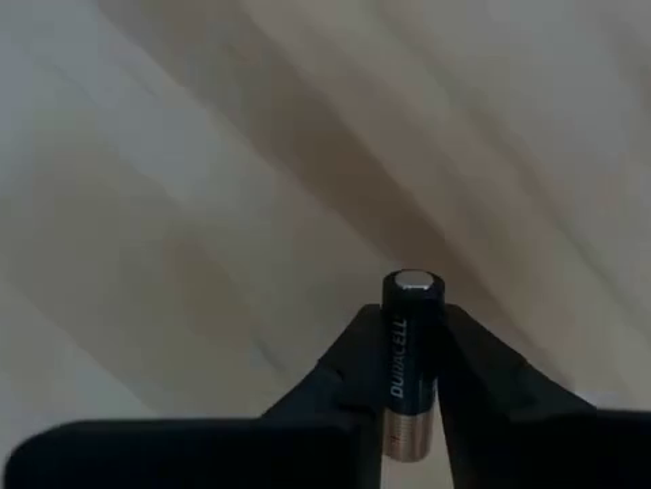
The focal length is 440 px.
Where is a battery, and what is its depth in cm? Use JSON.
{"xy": [414, 287], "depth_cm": 9.2}
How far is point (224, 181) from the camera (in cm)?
10.8
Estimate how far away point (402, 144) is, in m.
0.11
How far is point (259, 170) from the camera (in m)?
0.11
